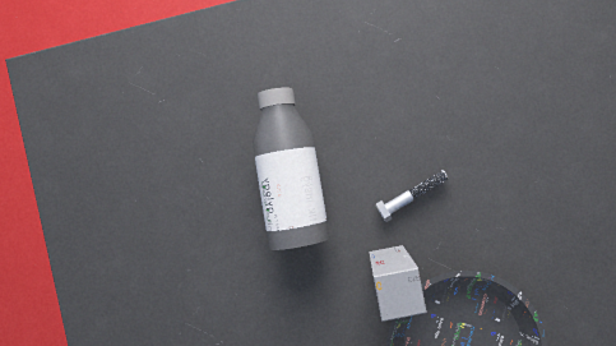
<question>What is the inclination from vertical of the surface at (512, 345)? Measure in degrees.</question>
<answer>90</answer>
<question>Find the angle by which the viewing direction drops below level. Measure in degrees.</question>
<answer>85</answer>
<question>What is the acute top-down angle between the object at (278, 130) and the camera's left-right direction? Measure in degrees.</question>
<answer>80</answer>
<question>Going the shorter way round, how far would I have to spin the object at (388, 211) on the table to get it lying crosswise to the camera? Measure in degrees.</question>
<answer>31</answer>
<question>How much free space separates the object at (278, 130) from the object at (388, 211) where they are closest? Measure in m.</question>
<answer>0.04</answer>
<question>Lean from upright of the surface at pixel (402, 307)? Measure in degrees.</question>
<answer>90</answer>
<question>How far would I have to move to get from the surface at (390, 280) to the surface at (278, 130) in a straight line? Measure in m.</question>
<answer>0.15</answer>
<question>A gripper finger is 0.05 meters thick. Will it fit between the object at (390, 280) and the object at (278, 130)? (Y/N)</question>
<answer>N</answer>
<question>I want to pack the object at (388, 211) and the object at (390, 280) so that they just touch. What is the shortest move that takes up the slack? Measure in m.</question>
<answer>0.02</answer>
